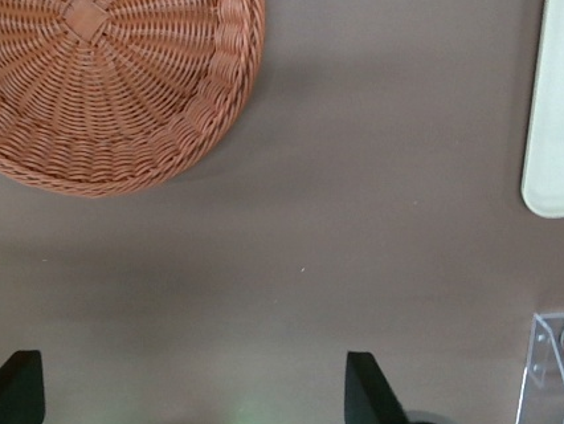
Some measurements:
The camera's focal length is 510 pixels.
Which is the closer of the two, pixel (137, 300) or pixel (384, 89)?
Answer:
pixel (384, 89)
Depth-wise, pixel (351, 196) or the basket located at (73, 23): which comes first?
Answer:
the basket located at (73, 23)
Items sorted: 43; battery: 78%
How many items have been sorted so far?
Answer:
43 items
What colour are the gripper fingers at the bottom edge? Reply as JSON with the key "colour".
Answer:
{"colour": "black"}
Judging from the image, how far is pixel (351, 196) from the basket located at (73, 23)? Round it.
Answer:
30 centimeters
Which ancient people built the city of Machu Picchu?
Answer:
The Inca
Which is farther from the spot the photo was taken from, pixel (5, 3) or pixel (241, 298)?
Answer:
pixel (241, 298)
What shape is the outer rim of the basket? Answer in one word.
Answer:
Round
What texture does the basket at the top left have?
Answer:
Woven, like wicker
